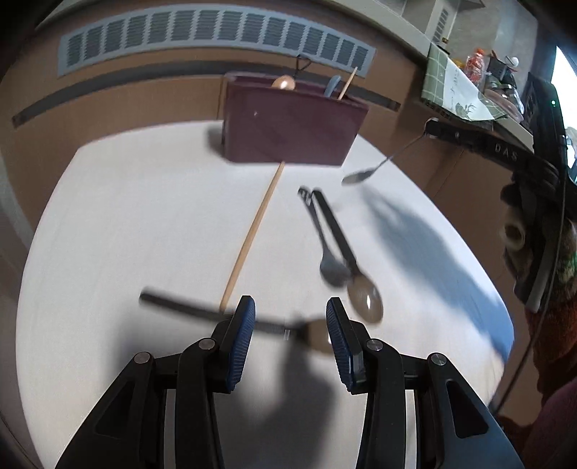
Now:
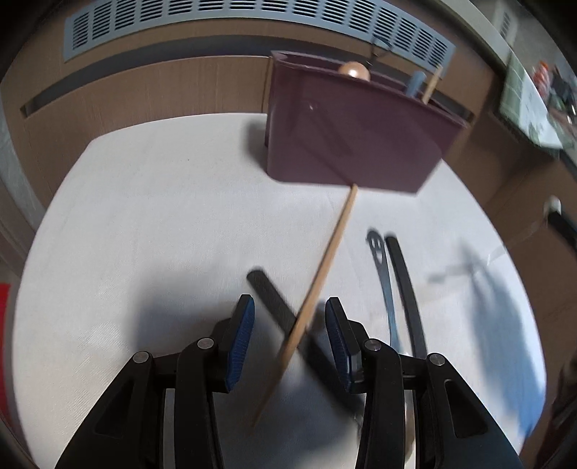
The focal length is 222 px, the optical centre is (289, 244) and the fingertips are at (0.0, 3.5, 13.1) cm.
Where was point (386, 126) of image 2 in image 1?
[306, 118]
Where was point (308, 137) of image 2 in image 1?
[253, 132]
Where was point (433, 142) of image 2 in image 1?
[345, 126]
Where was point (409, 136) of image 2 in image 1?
[325, 123]
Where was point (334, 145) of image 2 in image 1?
[271, 136]
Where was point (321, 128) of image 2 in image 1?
[261, 125]
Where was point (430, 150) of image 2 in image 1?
[343, 132]
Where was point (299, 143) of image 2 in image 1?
[246, 136]
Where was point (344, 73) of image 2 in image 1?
[276, 86]
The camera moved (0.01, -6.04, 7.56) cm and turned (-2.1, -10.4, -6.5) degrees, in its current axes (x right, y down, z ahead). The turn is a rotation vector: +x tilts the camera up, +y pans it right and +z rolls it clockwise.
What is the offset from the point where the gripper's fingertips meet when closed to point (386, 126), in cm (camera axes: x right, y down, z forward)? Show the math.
Same point in image 1: (306, 118)
Lens distortion: too large to triangulate
Depth ≈ 15.1 cm
Right of the camera ≈ 8.0 cm
Down from the camera ≈ -9.6 cm
From the fingertips = (right, down, depth) − fingertips = (8.0, -9.6, 15.1) − (0.0, 3.5, 13.1) = (8.0, -13.1, 2.0) cm
If I closed now, would that point be between the fingertips? no
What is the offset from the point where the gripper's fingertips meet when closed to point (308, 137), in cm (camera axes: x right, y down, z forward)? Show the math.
Same point in image 1: (253, 132)
Lens distortion: too large to triangulate
Depth ≈ 15.9 cm
Right of the camera ≈ 1.5 cm
Down from the camera ≈ -8.3 cm
From the fingertips = (right, down, depth) − fingertips = (1.5, -8.3, 15.9) − (0.0, 3.5, 13.1) = (1.5, -11.8, 2.8) cm
If I closed now, would that point be between the fingertips? no
